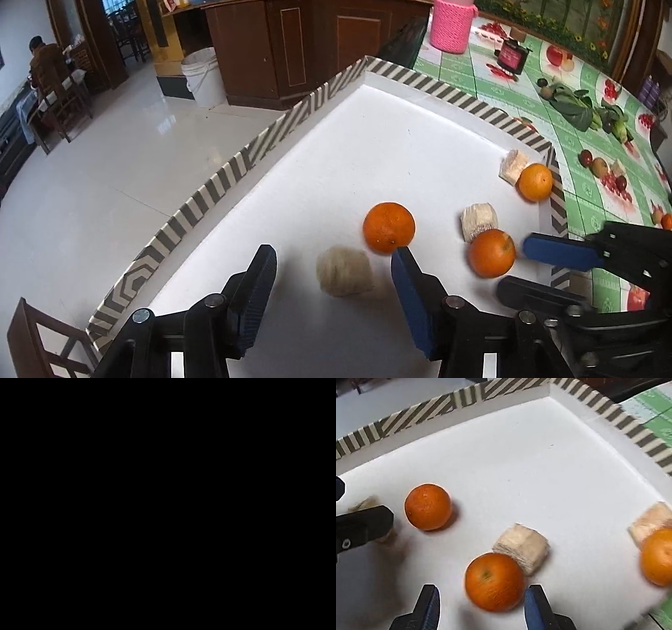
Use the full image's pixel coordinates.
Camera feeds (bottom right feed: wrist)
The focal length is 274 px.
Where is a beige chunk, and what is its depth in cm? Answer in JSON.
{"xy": [522, 548], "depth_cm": 14.2}
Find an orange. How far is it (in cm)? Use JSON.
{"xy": [494, 581], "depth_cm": 12.6}
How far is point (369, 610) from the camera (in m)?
0.157
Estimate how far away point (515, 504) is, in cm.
18.9
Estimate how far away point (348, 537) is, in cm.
12.5
